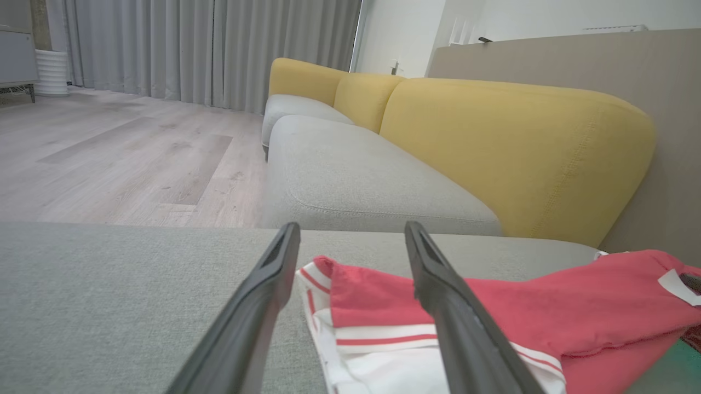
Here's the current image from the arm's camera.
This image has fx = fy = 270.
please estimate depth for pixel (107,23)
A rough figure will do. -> Close to 2.5 metres.
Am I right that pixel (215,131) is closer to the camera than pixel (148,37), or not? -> Yes
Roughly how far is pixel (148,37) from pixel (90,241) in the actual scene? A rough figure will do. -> Around 3.5 metres.
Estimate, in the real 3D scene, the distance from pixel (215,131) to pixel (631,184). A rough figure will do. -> approx 2.4 metres
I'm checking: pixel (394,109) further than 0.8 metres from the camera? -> Yes
